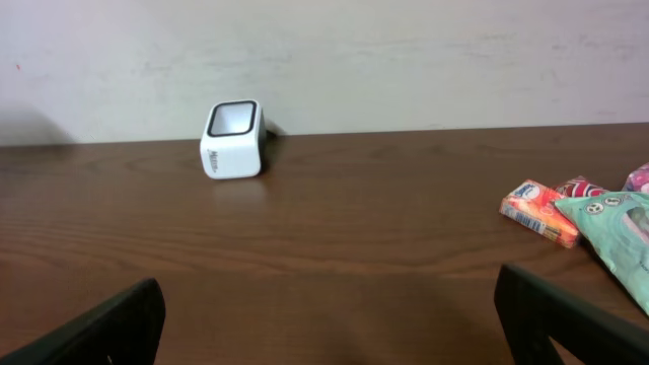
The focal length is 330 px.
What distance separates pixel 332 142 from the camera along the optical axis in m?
0.58

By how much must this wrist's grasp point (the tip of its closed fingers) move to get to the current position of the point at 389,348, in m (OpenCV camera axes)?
(0.053, 0.093, 0.156)

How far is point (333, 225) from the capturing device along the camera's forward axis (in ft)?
1.26

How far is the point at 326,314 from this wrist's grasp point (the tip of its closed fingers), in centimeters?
20.3

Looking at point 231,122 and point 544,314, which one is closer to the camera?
point 544,314

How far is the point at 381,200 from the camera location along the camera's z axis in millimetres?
416

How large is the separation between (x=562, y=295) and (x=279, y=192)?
0.40 meters

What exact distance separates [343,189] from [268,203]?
10.2cm

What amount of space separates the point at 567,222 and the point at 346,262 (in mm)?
221

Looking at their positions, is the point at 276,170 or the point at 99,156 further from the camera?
the point at 99,156

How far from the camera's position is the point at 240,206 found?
435mm

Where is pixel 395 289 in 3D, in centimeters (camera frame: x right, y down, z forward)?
(6.7, 9.8, 29.7)

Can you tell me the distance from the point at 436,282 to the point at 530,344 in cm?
23.0

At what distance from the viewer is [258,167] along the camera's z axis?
48.4 cm

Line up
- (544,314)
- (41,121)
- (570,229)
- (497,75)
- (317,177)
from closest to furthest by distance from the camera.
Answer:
(544,314)
(570,229)
(317,177)
(497,75)
(41,121)

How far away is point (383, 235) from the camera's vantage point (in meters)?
0.36

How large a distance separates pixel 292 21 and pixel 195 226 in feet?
1.13

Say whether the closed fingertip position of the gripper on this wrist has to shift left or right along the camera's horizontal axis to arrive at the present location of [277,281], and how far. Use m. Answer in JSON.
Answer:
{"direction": "left", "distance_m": 0.042}

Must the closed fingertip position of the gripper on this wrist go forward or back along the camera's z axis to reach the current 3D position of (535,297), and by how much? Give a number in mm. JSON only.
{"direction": "back", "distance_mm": 21}

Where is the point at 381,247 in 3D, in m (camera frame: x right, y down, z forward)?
(0.063, 0.070, 0.345)

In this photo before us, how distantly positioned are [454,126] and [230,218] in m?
0.41

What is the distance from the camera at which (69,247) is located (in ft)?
1.29

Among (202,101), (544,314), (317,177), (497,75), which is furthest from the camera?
(202,101)

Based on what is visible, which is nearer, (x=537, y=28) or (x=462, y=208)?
(x=462, y=208)

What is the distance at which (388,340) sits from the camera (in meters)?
0.26

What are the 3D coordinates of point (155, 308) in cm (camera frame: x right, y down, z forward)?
(-4.4, 3.4, 8.6)

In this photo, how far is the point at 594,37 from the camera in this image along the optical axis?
47.9 centimetres
